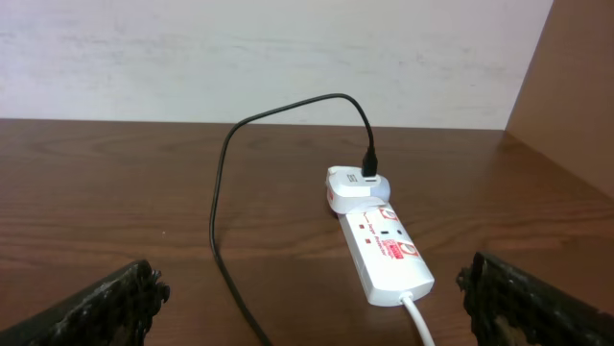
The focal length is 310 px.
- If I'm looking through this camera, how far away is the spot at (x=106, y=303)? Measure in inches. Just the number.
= 3.1
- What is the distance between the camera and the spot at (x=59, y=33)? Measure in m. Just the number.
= 0.505
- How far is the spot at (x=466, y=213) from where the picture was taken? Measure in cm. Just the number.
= 40.3
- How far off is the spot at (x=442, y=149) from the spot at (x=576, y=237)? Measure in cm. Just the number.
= 23.5
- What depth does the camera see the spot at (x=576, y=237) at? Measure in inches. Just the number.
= 14.9
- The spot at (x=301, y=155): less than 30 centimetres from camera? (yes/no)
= No.
